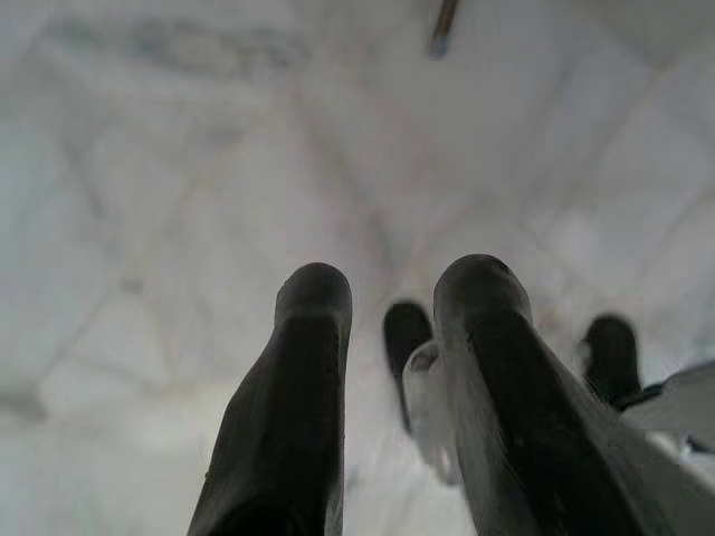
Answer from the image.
Q: If I'm looking through this camera, how far away is the surface at (687, 355)? Roughly is fine.
A: Estimated at 614 millimetres.
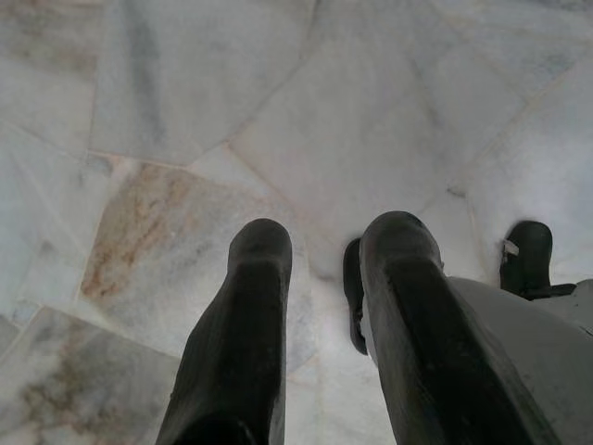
Q: If I'm looking through this camera, how far away is the surface at (81, 66)? Roughly is fine.
A: Estimated at 610 millimetres.
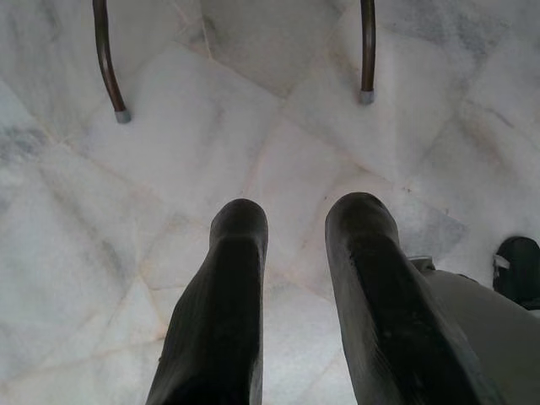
Q: If I'm looking through this camera, how far away is the surface at (303, 304)? Roughly is fine.
A: Estimated at 612 millimetres.
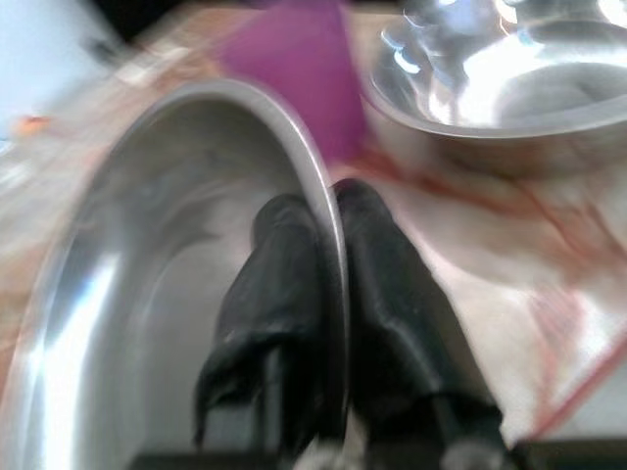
Q: If I'm looking through this camera, how far away is the surface at (521, 269)? Roughly is fine.
A: Estimated at 156 millimetres.
